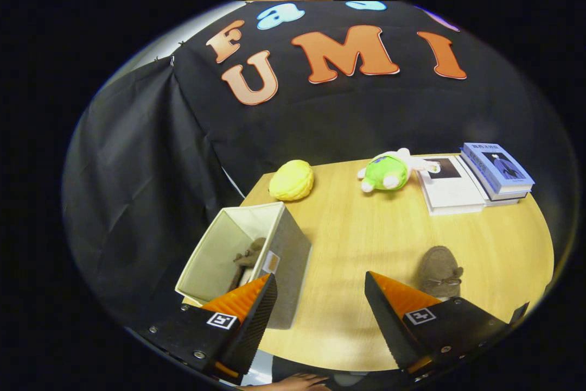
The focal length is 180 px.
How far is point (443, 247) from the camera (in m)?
0.268
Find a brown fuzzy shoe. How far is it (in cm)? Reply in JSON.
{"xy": [440, 272], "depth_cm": 22.6}
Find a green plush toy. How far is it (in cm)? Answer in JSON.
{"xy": [385, 175], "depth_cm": 42.8}
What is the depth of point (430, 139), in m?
0.598
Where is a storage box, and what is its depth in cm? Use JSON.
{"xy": [242, 223], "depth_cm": 40.4}
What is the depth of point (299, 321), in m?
0.284
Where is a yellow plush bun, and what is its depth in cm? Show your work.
Position in the image: (291, 183)
Endpoints: (271, 180), (313, 180)
Size in pixels = 313 - 271 = 42 px
Real size: about 14.3 cm
Depth = focal length * real size / size in pixels = 180 * 14.3 / 42 = 61.3 cm
